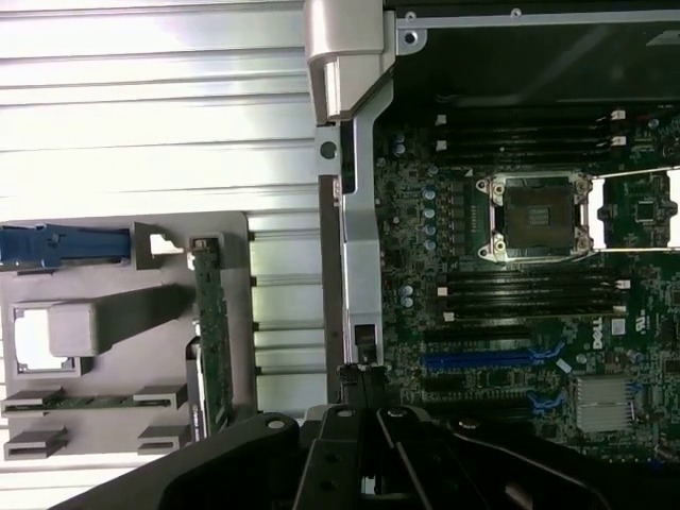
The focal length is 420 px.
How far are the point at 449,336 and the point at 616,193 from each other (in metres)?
0.184

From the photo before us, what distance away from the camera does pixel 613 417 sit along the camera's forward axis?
13.69 inches

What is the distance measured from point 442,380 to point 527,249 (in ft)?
0.431

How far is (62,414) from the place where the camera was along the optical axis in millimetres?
364

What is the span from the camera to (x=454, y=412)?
35.3cm

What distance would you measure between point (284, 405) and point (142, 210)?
0.213 m

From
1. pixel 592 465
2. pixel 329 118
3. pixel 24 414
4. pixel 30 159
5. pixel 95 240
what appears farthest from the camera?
pixel 30 159

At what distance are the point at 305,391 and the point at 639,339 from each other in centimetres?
28.9

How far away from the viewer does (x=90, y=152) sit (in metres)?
0.366

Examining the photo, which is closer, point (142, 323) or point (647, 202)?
point (142, 323)

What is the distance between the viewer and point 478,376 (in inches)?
13.88

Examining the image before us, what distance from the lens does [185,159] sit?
1.198 ft

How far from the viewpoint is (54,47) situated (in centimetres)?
36.2

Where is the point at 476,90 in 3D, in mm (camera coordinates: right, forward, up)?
(105, 317, 129)

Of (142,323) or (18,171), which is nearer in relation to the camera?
(142,323)

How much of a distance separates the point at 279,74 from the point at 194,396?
0.886 ft

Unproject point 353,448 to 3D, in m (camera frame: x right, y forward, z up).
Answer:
(0.003, 0.088, -0.040)

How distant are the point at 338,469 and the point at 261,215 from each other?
30.5 cm

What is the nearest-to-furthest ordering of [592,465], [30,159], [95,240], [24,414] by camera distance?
[592,465], [95,240], [24,414], [30,159]

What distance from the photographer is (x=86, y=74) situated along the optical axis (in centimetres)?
36.3

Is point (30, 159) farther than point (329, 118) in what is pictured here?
Yes

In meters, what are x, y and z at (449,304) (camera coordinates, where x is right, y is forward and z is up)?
(0.092, 0.345, -0.036)

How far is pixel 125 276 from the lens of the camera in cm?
36.2
